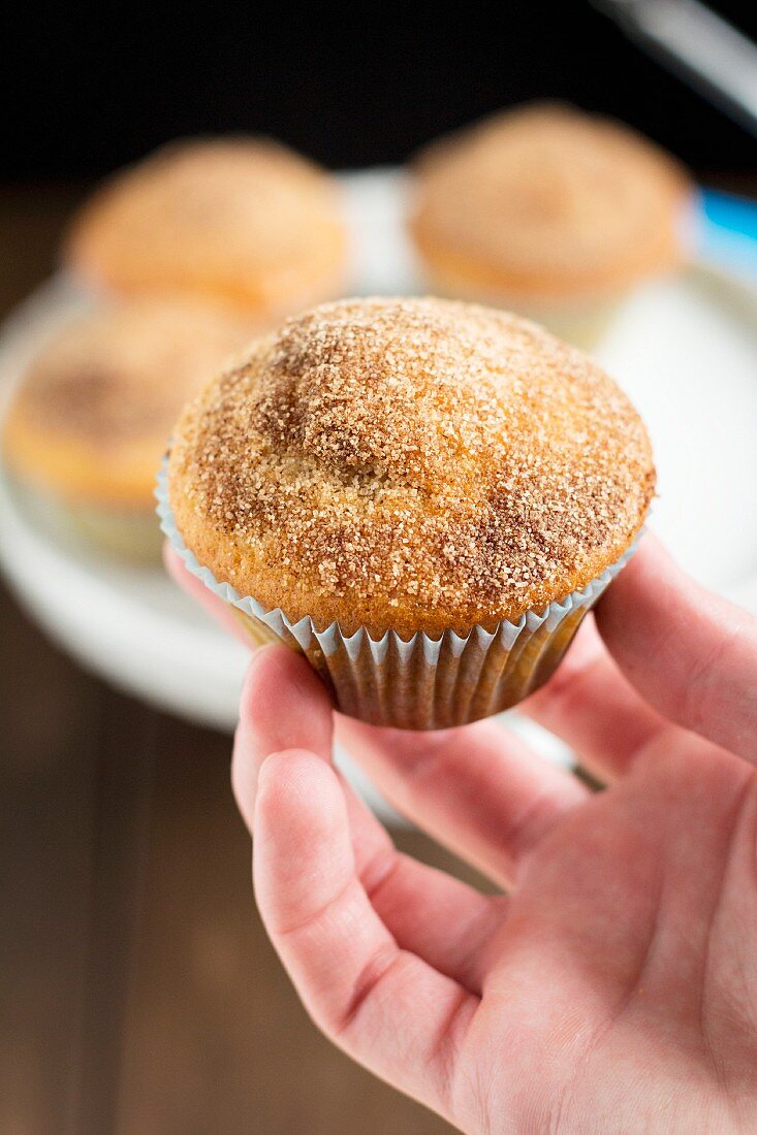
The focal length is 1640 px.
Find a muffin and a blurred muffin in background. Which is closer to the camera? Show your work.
Muffin: pixel (411, 499), depth ≈ 21.9 cm
Blurred muffin in background: pixel (549, 215), depth ≈ 42.8 cm
Compare the depths: 21.9 < 42.8
Answer: muffin
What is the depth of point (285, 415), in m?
0.22
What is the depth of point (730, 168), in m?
0.57
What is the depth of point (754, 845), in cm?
23.6
